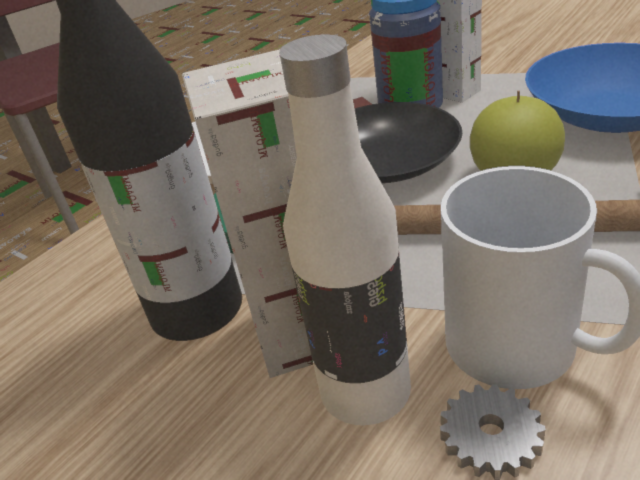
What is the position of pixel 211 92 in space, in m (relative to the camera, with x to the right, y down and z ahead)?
(-0.058, -0.079, 0.338)

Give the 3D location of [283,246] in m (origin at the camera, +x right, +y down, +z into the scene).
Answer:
(-0.022, 0.004, 0.373)

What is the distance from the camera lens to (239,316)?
0.49 metres

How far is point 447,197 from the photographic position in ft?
1.25

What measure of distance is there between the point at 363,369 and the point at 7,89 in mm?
1657

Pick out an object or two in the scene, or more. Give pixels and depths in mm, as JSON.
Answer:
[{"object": "gear", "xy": [488, 447], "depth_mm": 357}, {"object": "bowl", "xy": [406, 138], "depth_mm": 662}]

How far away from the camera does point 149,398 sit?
1.428 feet

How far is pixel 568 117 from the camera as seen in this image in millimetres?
599

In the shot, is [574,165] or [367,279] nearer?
[367,279]

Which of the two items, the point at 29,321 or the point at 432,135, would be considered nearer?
the point at 29,321

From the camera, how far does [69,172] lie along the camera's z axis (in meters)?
2.26

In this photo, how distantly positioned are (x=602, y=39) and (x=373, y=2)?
1.130 feet

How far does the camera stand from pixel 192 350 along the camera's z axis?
0.47 metres

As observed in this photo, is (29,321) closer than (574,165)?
Yes

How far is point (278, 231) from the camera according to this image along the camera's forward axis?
1.202 feet

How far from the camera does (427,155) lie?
2.066 feet

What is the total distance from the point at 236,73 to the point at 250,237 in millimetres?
93

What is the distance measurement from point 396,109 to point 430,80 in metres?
0.05
